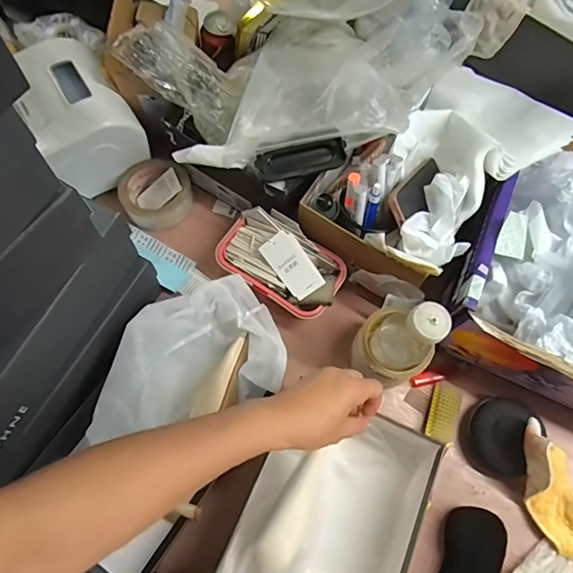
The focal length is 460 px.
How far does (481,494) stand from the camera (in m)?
0.57

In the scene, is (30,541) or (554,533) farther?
(554,533)

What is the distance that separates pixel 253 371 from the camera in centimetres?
53.2

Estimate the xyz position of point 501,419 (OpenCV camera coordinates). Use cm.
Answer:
(26.6, 16.4, 56.3)

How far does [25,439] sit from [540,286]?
621 millimetres

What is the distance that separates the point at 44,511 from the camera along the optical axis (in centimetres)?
28.3

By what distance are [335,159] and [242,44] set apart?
0.23m

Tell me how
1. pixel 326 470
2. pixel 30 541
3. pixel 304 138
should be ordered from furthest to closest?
pixel 304 138
pixel 326 470
pixel 30 541

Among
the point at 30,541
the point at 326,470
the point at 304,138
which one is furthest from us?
the point at 304,138

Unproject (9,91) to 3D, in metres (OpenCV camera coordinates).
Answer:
(-0.169, -0.119, 0.279)

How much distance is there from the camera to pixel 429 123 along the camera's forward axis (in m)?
0.69

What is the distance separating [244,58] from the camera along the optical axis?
653 mm

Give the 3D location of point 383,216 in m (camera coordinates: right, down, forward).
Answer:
(0.125, -0.090, 0.590)

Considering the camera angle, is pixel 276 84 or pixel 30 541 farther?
pixel 276 84

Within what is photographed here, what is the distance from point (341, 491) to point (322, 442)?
0.13 meters

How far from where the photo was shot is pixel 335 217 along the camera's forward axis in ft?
2.00

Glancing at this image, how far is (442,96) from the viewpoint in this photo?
684 millimetres

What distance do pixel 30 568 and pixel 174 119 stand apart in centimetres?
53.7

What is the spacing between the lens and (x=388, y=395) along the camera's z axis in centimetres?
60.6

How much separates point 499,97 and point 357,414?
1.596 ft

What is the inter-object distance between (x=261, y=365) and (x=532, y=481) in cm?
34.4

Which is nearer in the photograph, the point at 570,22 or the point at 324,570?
the point at 324,570

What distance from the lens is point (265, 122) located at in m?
0.58
